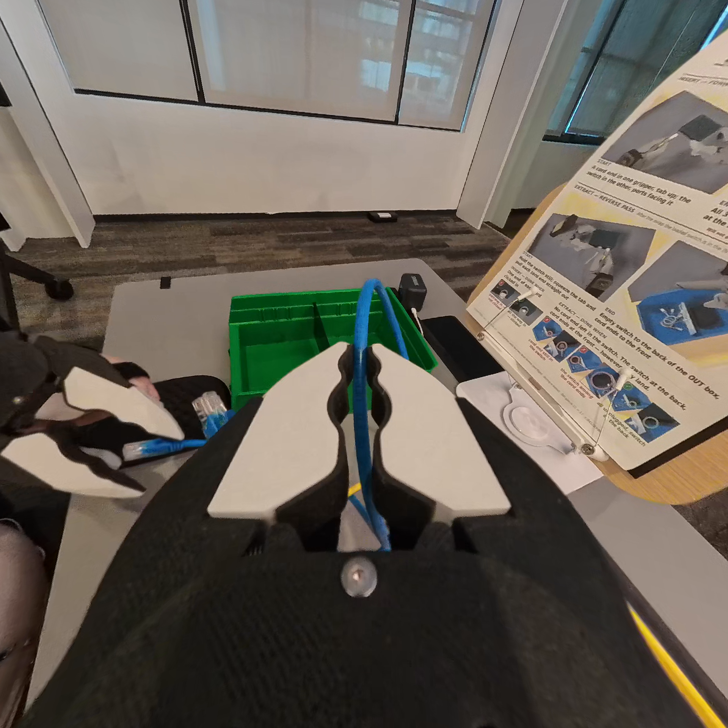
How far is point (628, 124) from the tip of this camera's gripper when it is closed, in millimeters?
444

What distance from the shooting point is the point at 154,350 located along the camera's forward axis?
21.02 inches

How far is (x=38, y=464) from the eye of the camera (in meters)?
0.216

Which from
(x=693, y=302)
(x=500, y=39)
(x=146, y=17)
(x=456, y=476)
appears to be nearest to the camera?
(x=456, y=476)

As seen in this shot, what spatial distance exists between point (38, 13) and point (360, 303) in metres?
2.922

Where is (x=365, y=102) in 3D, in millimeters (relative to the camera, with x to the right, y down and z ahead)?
(14, -2145, 2506)

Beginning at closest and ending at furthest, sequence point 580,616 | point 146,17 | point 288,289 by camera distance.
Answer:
point 580,616 → point 288,289 → point 146,17

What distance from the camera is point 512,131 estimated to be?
268.3 cm

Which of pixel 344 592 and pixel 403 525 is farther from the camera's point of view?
pixel 403 525

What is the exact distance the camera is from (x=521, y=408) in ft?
1.739

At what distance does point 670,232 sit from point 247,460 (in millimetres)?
431

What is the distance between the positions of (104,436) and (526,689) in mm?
520

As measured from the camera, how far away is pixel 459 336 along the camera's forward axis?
0.674 m

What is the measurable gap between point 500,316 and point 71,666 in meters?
0.471

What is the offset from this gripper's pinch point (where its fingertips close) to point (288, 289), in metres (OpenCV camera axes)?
(-0.173, -0.166, 0.563)

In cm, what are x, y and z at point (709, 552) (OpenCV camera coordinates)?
(46.6, 25.4, 41.2)

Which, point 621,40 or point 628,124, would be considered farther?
point 621,40

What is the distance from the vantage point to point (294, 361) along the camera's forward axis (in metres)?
0.552

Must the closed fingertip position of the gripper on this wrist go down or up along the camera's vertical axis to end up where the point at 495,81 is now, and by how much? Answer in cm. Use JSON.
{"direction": "up", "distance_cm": 250.0}

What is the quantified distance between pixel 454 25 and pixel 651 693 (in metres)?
3.648

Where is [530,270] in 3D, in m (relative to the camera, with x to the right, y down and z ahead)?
(0.225, -0.126, 0.412)

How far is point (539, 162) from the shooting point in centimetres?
344.6

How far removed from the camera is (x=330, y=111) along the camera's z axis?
245.0cm

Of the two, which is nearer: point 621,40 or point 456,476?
point 456,476

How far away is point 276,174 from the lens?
2.549 metres

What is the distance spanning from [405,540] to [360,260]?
2.294 meters

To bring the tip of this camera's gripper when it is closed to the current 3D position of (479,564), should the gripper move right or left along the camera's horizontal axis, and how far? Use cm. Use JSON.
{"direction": "right", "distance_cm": 2.1}
